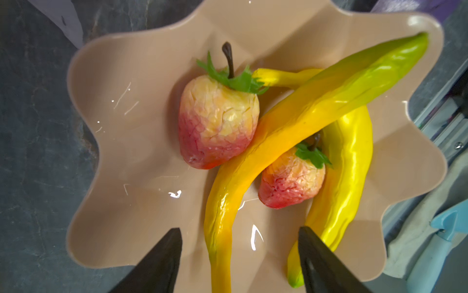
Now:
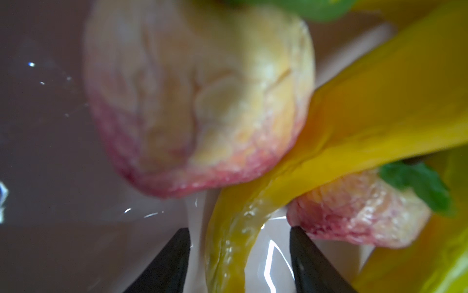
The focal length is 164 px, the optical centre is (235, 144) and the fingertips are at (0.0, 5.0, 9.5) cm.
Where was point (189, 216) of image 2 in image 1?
[194, 198]
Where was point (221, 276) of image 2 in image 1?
[217, 227]
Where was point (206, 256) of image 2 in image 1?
[205, 220]
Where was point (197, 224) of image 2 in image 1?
[198, 203]
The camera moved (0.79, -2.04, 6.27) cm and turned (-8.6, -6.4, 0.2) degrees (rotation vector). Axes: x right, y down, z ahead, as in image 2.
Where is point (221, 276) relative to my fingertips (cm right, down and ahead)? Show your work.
Match in image 1: (217, 227)
Lens distortion: small
With the camera's turn undone = (217, 227) rotated by (8.6, 6.4, -0.2) degrees = (236, 198)
Disparity in y = 198 − 276 = -78 px
Pixels from centre = 198 − 144 = 54 px
Depth = (focal length × move down − pixels from centre × move ahead) ÷ disparity = (164 × (-2.04) − 54 × 6.27) ÷ (-78) = (-334.56 − 338.58) ÷ (-78) = -673.14 ÷ (-78) = 8.6 cm
Right of the camera ≈ -0.7 cm
Down from the camera ≈ 6.5 cm
From the fingertips = (right, down, depth) − fingertips = (-0.7, 6.5, 8.6) − (0.0, 5.0, 9.5) = (-0.7, 1.5, -0.9) cm
Between the fingers? yes
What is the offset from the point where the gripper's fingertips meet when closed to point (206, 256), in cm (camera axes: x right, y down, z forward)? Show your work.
Match in image 1: (205, 220)
Lens distortion: small
With the camera's turn undone = (205, 220) rotated by (8.6, 6.4, -0.2) degrees = (225, 191)
Disparity in y = 191 − 256 = -65 px
Pixels from centre = 191 − 144 = 47 px
Depth = (focal length × move down − pixels from centre × move ahead) ÷ disparity = (164 × (-2.04) − 47 × 6.27) ÷ (-65) = (-334.56 − 294.69) ÷ (-65) = -629.25 ÷ (-65) = 9.7 cm
Right of the camera ≈ -1.7 cm
Down from the camera ≈ 6.2 cm
From the fingertips = (right, down, depth) − fingertips = (-1.7, 6.2, 9.7) − (0.0, 5.0, 9.5) = (-1.7, 1.2, 0.2) cm
Between the fingers? maybe
